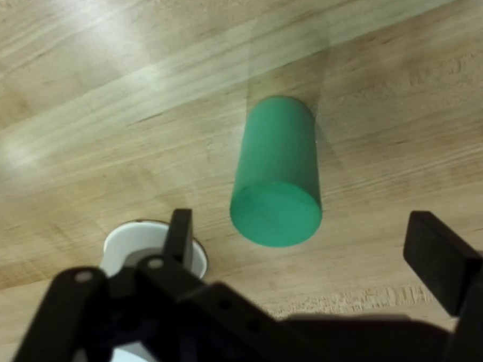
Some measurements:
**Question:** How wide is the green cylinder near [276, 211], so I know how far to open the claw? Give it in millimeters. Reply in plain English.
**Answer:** Measured across, the green cylinder near [276, 211] comes to 35 millimeters.

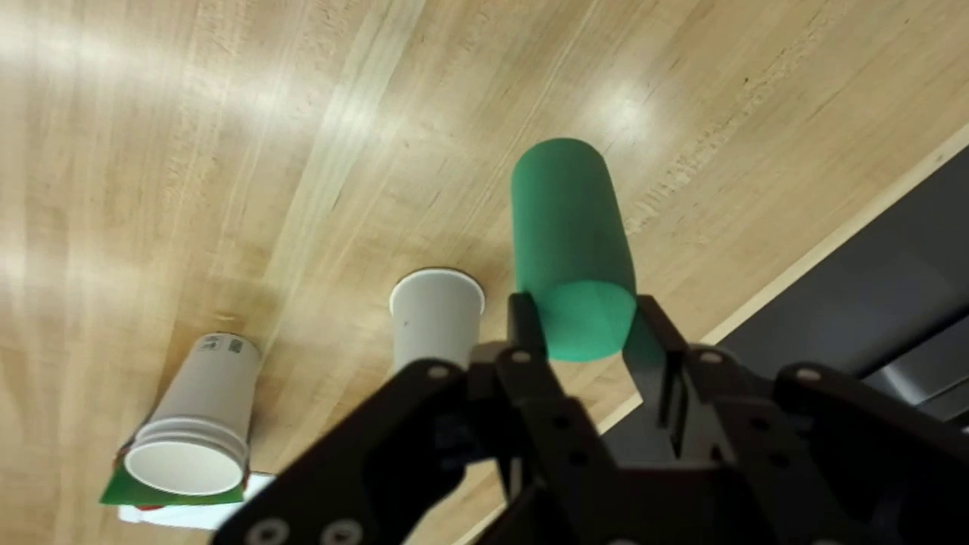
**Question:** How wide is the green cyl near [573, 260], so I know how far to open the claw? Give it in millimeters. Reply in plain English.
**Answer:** Measured across, the green cyl near [573, 260] comes to 35 millimeters.

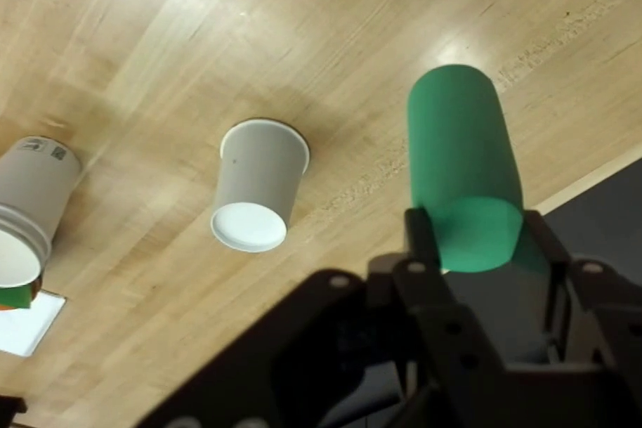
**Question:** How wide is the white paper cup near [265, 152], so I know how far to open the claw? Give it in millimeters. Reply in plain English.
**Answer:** Measured across, the white paper cup near [265, 152] comes to 62 millimeters.

